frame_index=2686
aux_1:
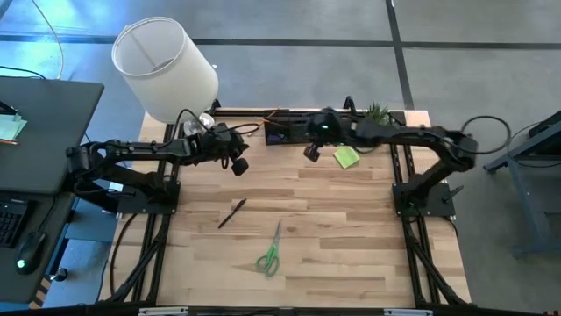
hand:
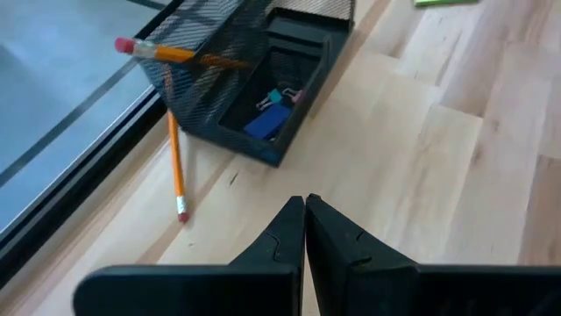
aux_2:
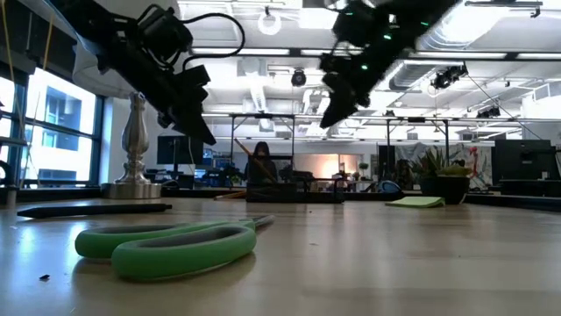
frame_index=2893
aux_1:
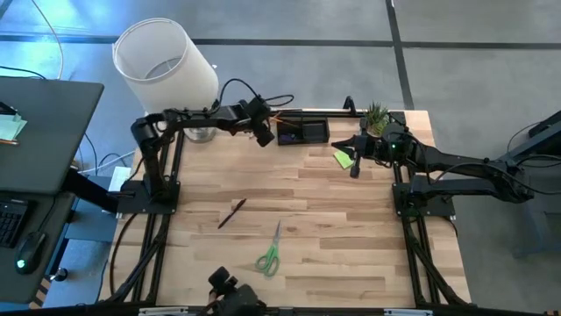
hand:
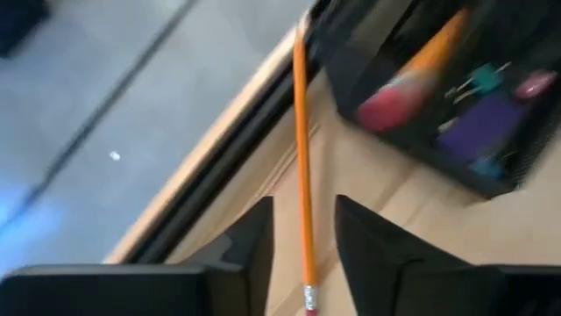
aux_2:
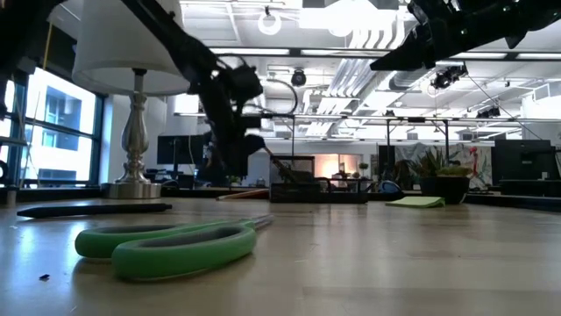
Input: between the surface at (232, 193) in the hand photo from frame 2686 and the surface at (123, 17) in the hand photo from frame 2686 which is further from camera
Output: surface at (123, 17) in the hand photo from frame 2686
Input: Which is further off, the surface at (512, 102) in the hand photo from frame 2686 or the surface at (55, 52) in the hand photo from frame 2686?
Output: surface at (55, 52) in the hand photo from frame 2686
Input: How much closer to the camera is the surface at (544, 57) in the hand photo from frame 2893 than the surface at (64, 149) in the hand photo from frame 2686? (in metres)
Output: 1.22
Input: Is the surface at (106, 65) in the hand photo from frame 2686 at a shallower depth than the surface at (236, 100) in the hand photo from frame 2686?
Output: no
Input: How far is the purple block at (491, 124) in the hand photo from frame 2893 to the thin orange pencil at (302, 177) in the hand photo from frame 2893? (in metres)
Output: 0.11
